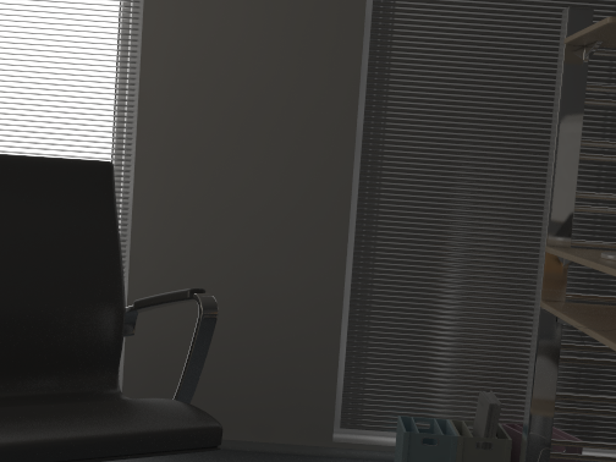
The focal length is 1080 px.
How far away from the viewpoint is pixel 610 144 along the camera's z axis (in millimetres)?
3143

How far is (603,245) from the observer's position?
316cm

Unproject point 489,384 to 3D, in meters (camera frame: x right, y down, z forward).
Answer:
(0.69, 0.58, 4.09)

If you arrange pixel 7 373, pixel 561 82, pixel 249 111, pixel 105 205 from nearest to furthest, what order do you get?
1. pixel 7 373
2. pixel 105 205
3. pixel 561 82
4. pixel 249 111

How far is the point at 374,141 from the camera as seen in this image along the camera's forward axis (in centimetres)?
404

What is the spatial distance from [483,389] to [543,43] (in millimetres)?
1301

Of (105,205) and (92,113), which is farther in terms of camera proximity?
(92,113)

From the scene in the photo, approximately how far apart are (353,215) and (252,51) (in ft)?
2.36

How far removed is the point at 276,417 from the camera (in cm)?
403

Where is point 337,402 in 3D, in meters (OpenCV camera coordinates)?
(0.12, 0.66, 4.17)

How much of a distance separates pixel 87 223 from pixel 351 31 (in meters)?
1.69

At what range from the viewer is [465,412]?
13.4 ft

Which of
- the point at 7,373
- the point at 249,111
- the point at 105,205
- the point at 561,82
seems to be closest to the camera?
the point at 7,373

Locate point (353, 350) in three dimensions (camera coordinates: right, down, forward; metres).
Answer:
(0.17, 0.45, 4.08)

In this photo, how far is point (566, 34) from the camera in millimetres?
3098

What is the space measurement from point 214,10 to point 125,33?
13.7 inches

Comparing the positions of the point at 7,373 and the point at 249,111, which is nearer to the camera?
the point at 7,373

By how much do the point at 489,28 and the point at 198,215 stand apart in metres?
1.27

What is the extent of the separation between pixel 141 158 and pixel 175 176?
141 millimetres

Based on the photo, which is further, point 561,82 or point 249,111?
point 249,111

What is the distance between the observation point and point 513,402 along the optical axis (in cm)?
409

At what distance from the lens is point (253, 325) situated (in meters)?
4.01

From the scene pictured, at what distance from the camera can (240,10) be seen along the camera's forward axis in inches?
155
